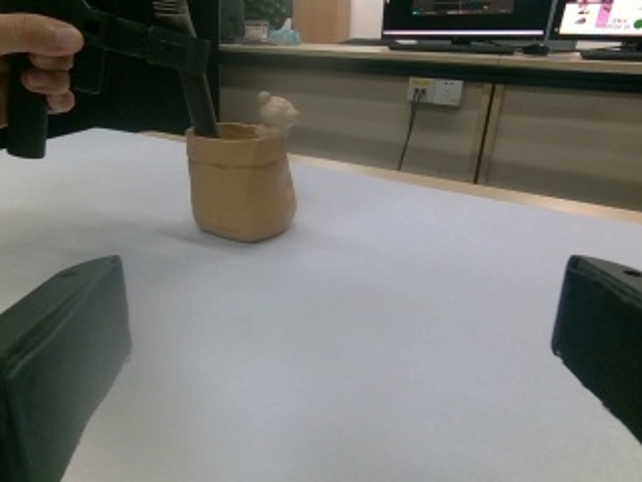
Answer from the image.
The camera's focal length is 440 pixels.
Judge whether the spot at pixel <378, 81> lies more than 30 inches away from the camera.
Yes

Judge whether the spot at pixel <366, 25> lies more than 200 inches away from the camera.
No

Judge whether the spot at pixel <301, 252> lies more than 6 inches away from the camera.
Yes

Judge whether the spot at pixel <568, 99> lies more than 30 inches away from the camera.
Yes

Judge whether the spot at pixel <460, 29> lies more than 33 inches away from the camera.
Yes

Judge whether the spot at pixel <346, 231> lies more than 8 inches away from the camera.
Yes

